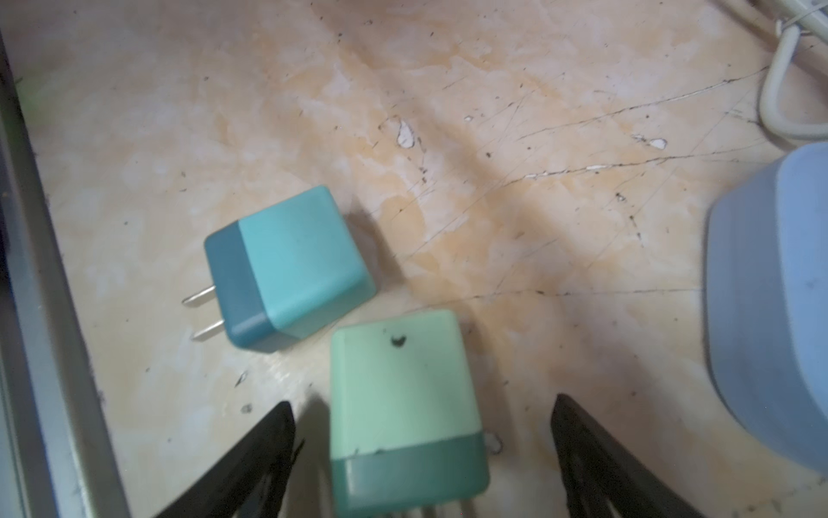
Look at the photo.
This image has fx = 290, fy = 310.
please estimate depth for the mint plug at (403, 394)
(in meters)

0.08 m from the camera.

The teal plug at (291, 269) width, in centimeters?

Around 5 cm, I'd say.

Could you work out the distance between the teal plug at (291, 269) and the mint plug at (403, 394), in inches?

About 2 in.

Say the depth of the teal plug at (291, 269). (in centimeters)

Roughly 9 cm from the viewpoint.

